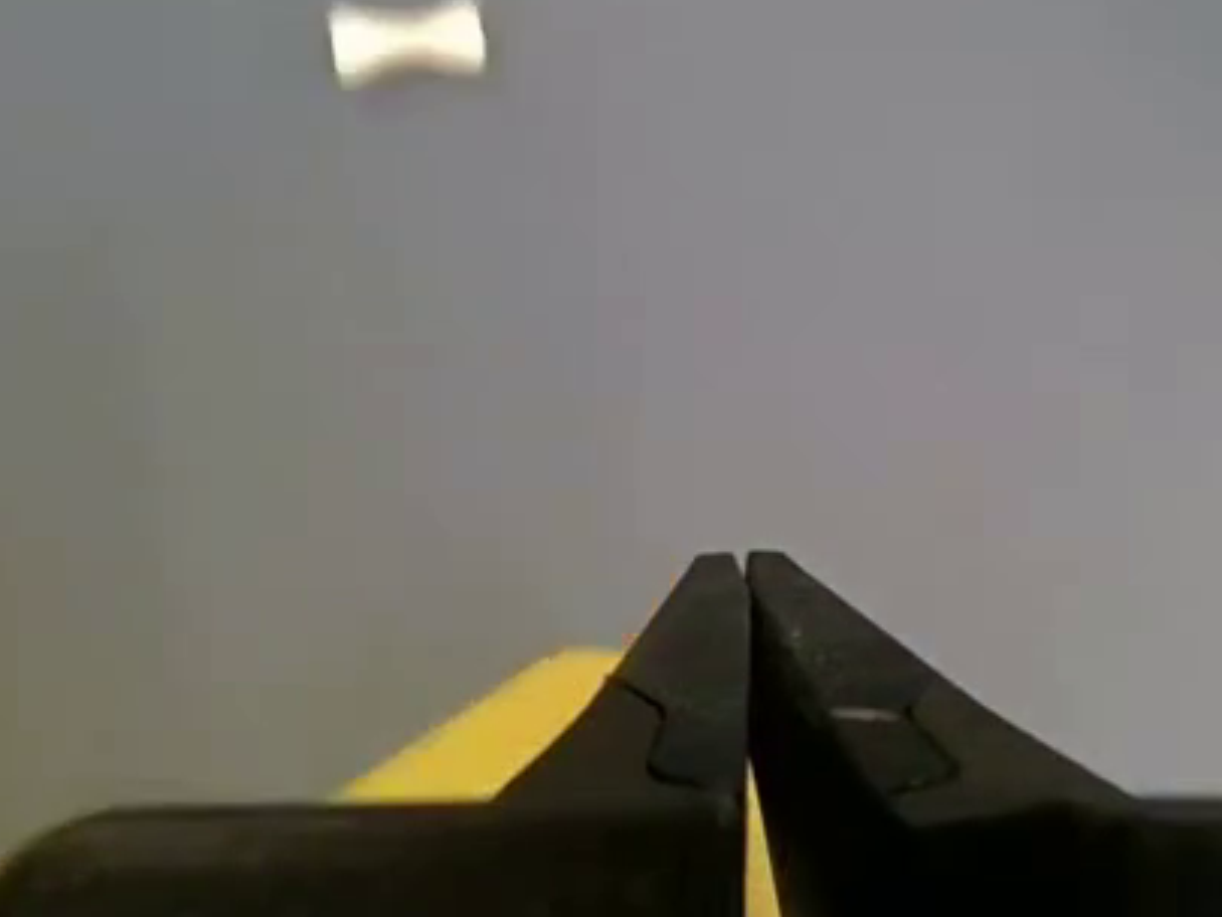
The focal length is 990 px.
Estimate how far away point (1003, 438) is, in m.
0.209
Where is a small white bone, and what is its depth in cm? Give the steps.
Pixel: (387, 40)
Edge pixels: (334, 46), (484, 37)
Apparent span = √((484 - 334)² + (46 - 37)²) = 150 px
True span ≈ 2.5 cm
Distance from the camera = focal length × true span / apparent span = 990 × 2.5 / 150 = 16.5 cm
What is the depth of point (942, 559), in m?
0.211
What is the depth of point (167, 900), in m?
0.035
